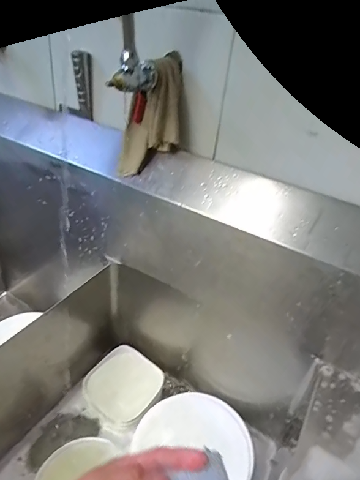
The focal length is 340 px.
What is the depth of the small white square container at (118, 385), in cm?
77.6
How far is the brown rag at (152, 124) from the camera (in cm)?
62.0
